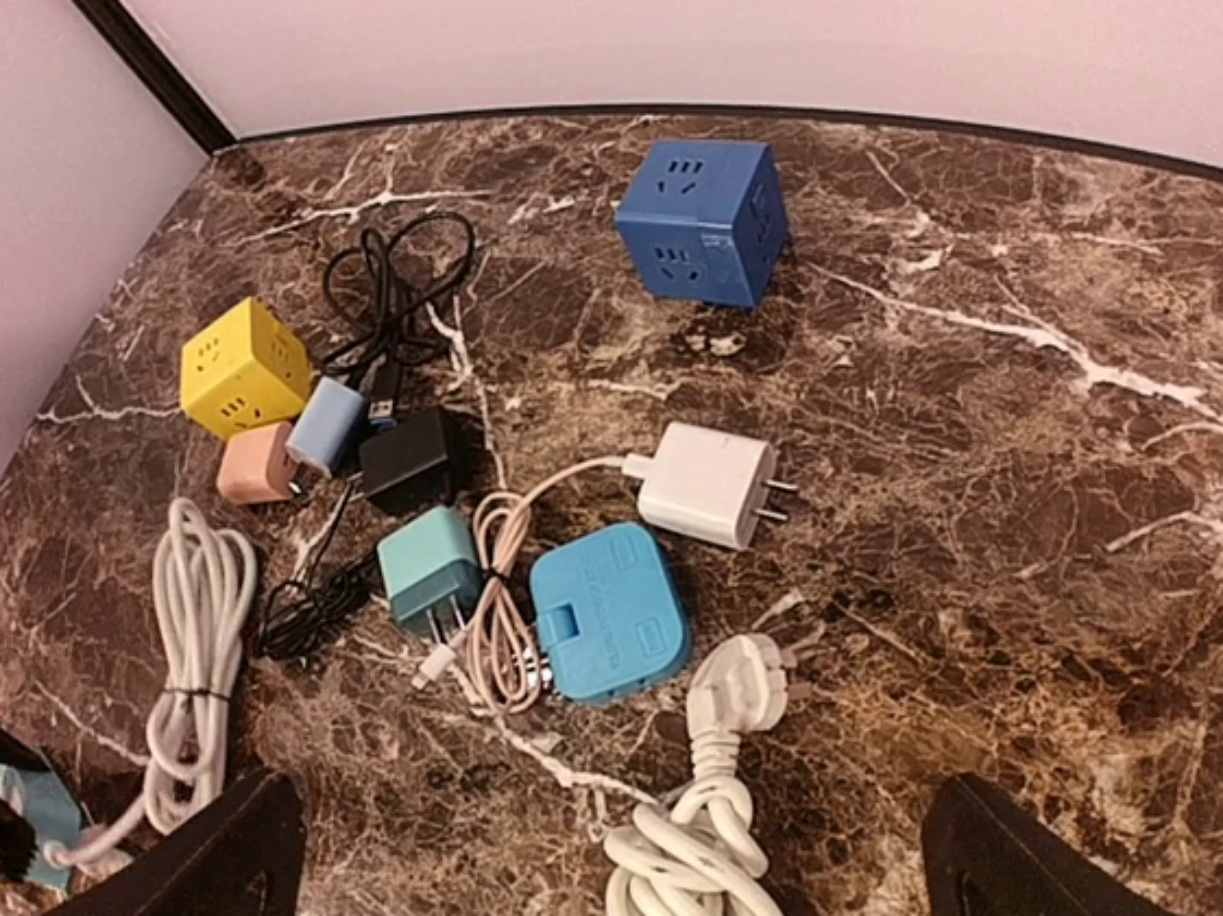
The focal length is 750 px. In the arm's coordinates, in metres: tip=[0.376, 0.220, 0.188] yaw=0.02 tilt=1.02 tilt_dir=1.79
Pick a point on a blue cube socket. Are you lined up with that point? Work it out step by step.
Blue cube socket: at (700, 217)
Going straight down, the gripper lands at: (777, 834)
Error right in the image ≈ 0.001 m
Error up in the image ≈ 0.240 m
Image right, in the arm's axes = (cos(yaw), sin(yaw)) = (cos(0.02), sin(0.02)) = (1.000, 0.020)
Image up, in the arm's axes = (-sin(yaw), cos(yaw)) = (-0.020, 1.000)
Move = error right · image right + error up · image up = 0.001 · (1.000, 0.020) + 0.240 · (-0.020, 1.000) = (-0.004, 0.240) m
Target = tip + move = (0.376, 0.220) + (-0.004, 0.240) = (0.372, 0.460) m
Distance to move = √((-0.004)² + 0.240²) = 0.240 m
Lined up (within 0.02 m)? 0.240 ≥ 0.02, so no
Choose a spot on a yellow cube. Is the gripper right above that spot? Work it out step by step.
Yellow cube: at (245, 369)
Going straight down, the gripper lands at: (777, 834)
Error right in the image ≈ -0.258 m
Error up in the image ≈ 0.230 m
Image right, in the arm's axes = (cos(yaw), sin(yaw)) = (cos(0.02), sin(0.02)) = (1.000, 0.020)
Image up, in the arm's axes = (-sin(yaw), cos(yaw)) = (-0.020, 1.000)
Move = error right · image right + error up · image up = -0.258 · (1.000, 0.020) + 0.230 · (-0.020, 1.000) = (-0.263, 0.225) m
Target = tip + move = (0.376, 0.220) + (-0.263, 0.225) = (0.113, 0.445) m
Distance to move = √((-0.263)² + 0.225²) = 0.346 m
Lined up (within 0.02 m)? 0.346 ≥ 0.02, so no
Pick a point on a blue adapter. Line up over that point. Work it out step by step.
Blue adapter: at (613, 624)
Going straight down, the gripper lands at: (777, 834)
Error right in the image ≈ -0.055 m
Error up in the image ≈ 0.082 m
Image right, in the arm's axes = (cos(yaw), sin(yaw)) = (cos(0.02), sin(0.02)) = (1.000, 0.020)
Image up, in the arm's axes = (-sin(yaw), cos(yaw)) = (-0.020, 1.000)
Move = error right · image right + error up · image up = -0.055 · (1.000, 0.020) + 0.082 · (-0.020, 1.000) = (-0.057, 0.081) m
Target = tip + move = (0.376, 0.220) + (-0.057, 0.081) = (0.319, 0.301) m
Distance to move = √((-0.057)² + 0.081²) = 0.099 m
Lined up to begin with (within 0.02 m)? 0.099 ≥ 0.02, so no
